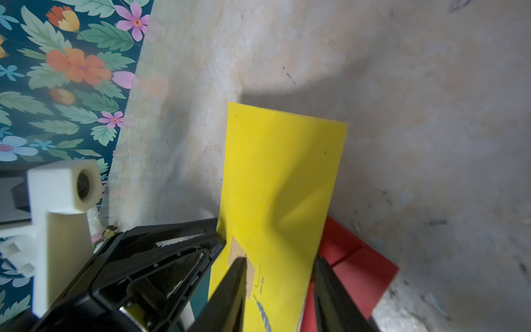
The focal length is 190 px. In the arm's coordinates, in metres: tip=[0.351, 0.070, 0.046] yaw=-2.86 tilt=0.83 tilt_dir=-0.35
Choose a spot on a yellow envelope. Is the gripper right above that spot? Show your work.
Yellow envelope: pixel (283, 149)
Spot straight below the gripper: (286, 259)
Error right in the image ≈ -0.003 m
Error up in the image ≈ 0.057 m
Image right, in the arm's axes = (cos(yaw), sin(yaw)) = (cos(-2.86), sin(-2.86)) = (-0.961, -0.278)
Image up, in the arm's axes = (-sin(yaw), cos(yaw)) = (0.278, -0.961)
Move = error right × image right + error up × image up = -0.003 × (-0.961, -0.278) + 0.057 × (0.278, -0.961) = (0.019, -0.054) m
Target = tip + move = (0.351, 0.070) + (0.019, -0.054) = (0.370, 0.016) m
Length of the move = √(0.019² + (-0.054)²) = 0.057 m
Lined up (within 0.02 m)? 0.057 ≥ 0.02, so no
